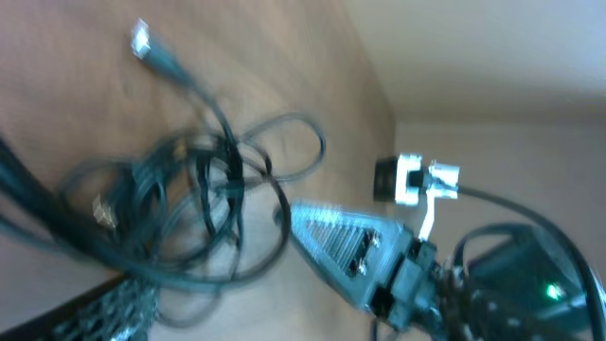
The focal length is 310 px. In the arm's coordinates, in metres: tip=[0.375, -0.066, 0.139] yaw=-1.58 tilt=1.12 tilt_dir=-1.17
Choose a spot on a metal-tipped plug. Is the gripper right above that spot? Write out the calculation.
Metal-tipped plug: pixel (150, 51)
Where the gripper would land: (50, 218)
Gap right in the image ≈ 0.061 m
Gap up in the image ≈ 0.106 m
Image right, in the arm's axes = (cos(yaw), sin(yaw)) = (cos(-1.58), sin(-1.58)) = (-0.009, -1.000)
Image up, in the arm's axes = (-sin(yaw), cos(yaw)) = (1.000, -0.009)
Move = gap right · image right + gap up · image up = 0.061 · (-0.009, -1.000) + 0.106 · (1.000, -0.009) = (0.105, -0.062) m
New position = tip + move = (0.375, -0.066) + (0.105, -0.062) = (0.480, -0.128) m
Length of the move = √(0.105² + (-0.062)²) = 0.122 m
Lined up (within 0.02 m)? 0.122 ≥ 0.02, so no
